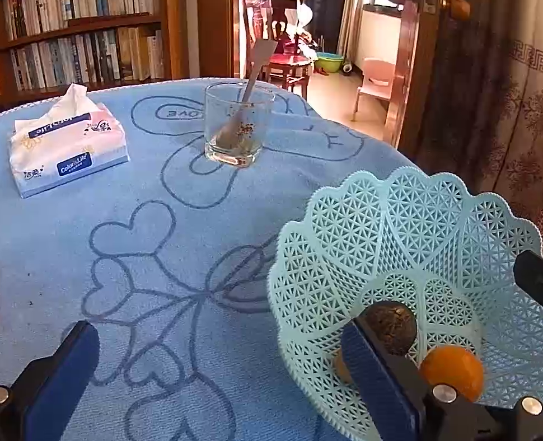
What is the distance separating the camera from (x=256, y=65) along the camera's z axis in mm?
358

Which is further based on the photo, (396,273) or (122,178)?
(122,178)

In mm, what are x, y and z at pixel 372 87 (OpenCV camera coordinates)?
(879, -1109, 2678)

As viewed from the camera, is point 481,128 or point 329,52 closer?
point 481,128

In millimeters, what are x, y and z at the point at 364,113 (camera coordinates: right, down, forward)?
(827, -925, 2838)

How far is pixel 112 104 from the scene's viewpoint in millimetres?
424

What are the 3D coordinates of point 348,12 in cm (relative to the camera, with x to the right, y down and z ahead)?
(109.6, -269.3, 383.5)

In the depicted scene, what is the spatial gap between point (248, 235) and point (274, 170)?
0.10 m

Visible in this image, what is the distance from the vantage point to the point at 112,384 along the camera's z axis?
168 millimetres

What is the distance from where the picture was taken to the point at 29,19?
38.27 inches

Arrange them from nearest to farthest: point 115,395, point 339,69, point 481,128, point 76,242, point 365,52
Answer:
point 115,395 < point 76,242 < point 481,128 < point 365,52 < point 339,69

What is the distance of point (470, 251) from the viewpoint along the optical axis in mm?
244

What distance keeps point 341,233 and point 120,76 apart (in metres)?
1.24

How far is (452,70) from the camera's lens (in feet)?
2.78

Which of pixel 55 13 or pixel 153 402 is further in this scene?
pixel 55 13

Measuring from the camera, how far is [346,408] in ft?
0.51

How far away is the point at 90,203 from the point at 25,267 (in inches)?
3.47

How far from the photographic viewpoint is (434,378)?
0.16 meters

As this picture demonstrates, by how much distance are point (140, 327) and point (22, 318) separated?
91 millimetres

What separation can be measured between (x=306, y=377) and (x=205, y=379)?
6.5 cm

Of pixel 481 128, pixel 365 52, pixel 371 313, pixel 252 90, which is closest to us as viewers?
pixel 371 313

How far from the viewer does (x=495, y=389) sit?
167 mm

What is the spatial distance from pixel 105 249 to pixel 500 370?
11.96 inches
